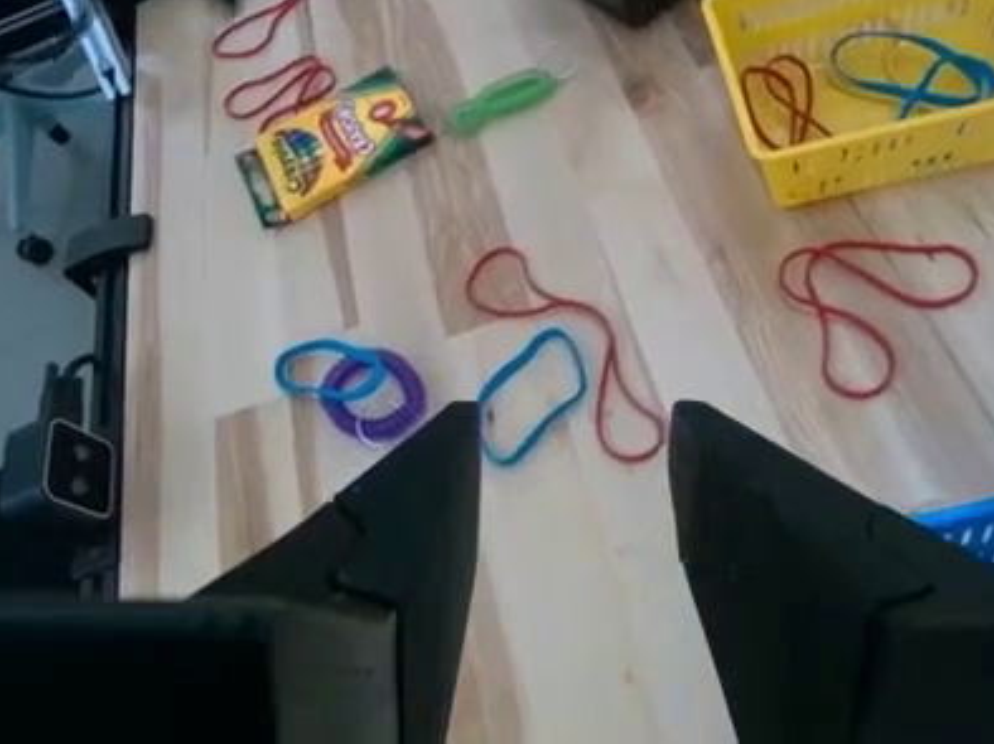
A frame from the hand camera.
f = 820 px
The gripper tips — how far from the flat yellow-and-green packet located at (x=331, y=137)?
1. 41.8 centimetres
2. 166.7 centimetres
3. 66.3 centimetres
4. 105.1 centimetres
1
